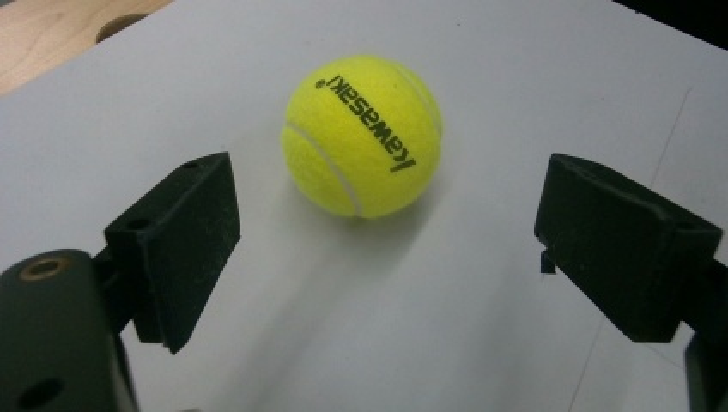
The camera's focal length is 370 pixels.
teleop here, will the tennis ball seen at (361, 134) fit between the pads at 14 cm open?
yes
